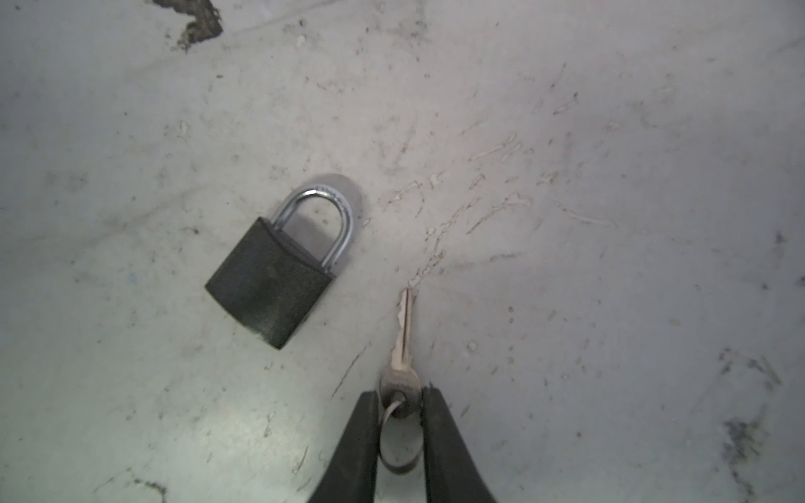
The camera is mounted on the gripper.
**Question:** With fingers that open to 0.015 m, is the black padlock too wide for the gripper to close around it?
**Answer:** yes

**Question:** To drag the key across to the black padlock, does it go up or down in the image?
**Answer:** up

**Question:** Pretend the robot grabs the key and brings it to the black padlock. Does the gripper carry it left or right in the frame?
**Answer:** left

